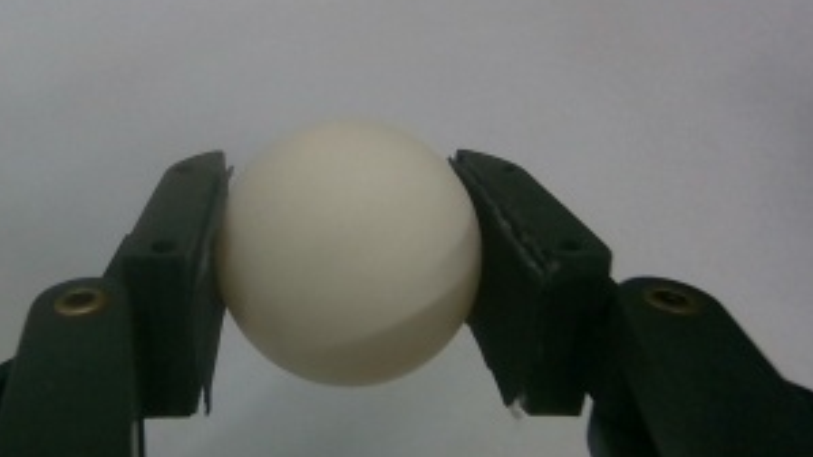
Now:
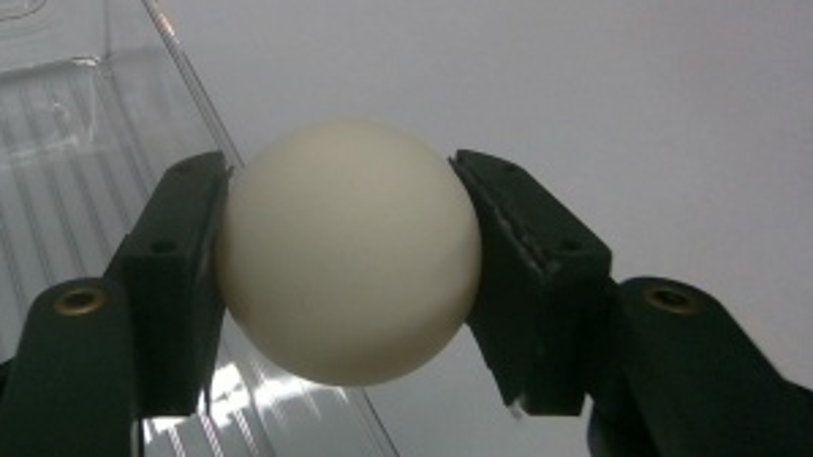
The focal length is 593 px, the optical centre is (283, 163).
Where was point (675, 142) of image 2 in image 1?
[560, 124]
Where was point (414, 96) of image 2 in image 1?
[249, 95]
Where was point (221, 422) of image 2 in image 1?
out of view
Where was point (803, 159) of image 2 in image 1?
[698, 130]
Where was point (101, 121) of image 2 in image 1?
out of view
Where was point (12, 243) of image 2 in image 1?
out of view
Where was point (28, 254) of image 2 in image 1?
out of view
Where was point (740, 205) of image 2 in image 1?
[631, 193]
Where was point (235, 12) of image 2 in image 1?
[23, 4]
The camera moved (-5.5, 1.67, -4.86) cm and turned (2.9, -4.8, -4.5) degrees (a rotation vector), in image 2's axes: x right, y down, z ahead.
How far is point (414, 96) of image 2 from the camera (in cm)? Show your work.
Match in image 1: (249, 95)
Lens distortion: small
Without the rotation = (249, 95) rotated by (-2.9, 4.8, 4.5) degrees = (303, 125)
Disparity in x = 303 − 414 = -111 px
Pixels from centre = 303 − 283 = 20 px
Depth = (focal length × move right − pixels from centre × move ahead) ÷ disparity = (593 × (-5.5) − 20 × (-4.86)) ÷ (-111) = (-3261.5 − (-97.2)) ÷ (-111) = -3164.3 ÷ (-111) = 28.5 cm
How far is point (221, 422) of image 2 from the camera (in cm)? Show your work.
Match in image 1: out of view, so can't triangulate
Depth ≈ 18.1 cm
